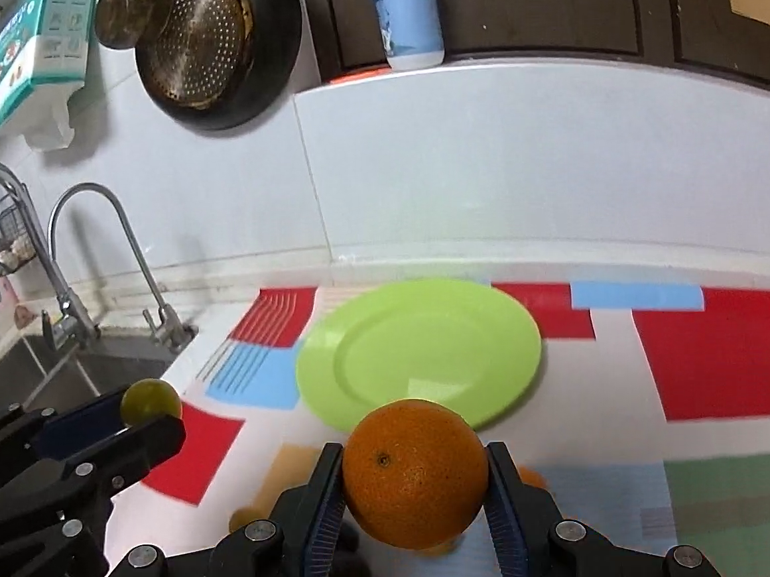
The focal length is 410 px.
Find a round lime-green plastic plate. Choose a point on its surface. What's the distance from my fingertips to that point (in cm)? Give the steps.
Where the fingertips would meet: pixel (417, 455), depth ≈ 12.9 cm
Round lime-green plastic plate: pixel (418, 352), depth ≈ 38.0 cm
Ahead = object depth - fingertip depth = 38.0 - 12.9 = 25.1 cm
Right of the fingertips ≈ 0.3 cm
Down from the fingertips ≈ -2.8 cm
Total distance = √(ahead² + right² + down²) = √(25.1² + 0.3² + (-2.8)²) = 25.3 cm
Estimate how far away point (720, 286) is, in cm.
36.6
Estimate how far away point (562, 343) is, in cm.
36.7
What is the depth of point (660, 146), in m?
0.315
